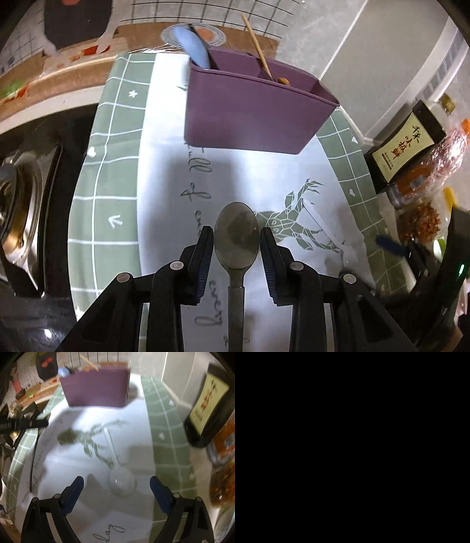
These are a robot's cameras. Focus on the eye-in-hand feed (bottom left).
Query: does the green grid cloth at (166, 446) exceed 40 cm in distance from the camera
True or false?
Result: false
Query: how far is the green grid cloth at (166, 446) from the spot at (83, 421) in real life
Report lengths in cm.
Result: approximately 19.7 cm
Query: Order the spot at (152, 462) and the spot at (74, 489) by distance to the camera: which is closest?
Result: the spot at (74, 489)
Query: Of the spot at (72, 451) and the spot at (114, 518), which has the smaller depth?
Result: the spot at (114, 518)
